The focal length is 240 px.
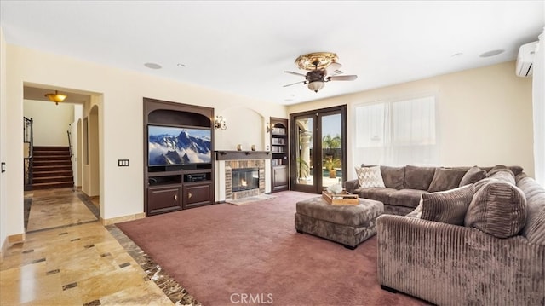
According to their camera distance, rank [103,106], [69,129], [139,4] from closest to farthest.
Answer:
[139,4], [103,106], [69,129]

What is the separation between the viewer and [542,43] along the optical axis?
2752 millimetres

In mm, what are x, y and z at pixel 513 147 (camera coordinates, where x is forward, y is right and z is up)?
(4176, 4269, 91)

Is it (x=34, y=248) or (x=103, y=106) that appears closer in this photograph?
(x=34, y=248)

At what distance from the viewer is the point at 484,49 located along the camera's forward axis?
12.1 ft

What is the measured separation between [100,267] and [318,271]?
2.39m

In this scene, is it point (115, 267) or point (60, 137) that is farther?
point (60, 137)

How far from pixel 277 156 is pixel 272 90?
262 centimetres

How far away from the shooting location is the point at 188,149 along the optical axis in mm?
5465

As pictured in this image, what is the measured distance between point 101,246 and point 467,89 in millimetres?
6798

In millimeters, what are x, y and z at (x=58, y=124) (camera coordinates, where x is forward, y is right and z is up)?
(10922, -9941, 1344)

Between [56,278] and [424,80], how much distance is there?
682 centimetres

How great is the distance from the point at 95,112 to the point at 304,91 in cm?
571

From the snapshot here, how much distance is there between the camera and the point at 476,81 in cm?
454

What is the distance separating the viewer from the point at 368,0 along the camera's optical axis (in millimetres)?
2459

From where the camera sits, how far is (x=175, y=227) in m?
4.01

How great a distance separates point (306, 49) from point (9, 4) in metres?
3.47

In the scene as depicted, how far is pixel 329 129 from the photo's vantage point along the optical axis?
6.93 meters

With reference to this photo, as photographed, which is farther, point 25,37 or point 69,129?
point 69,129

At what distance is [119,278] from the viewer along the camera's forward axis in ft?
7.79

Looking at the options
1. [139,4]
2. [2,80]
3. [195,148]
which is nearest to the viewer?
[139,4]

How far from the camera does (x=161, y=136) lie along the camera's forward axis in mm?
5035

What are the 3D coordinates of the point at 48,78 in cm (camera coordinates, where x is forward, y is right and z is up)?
(371, -353, 117)
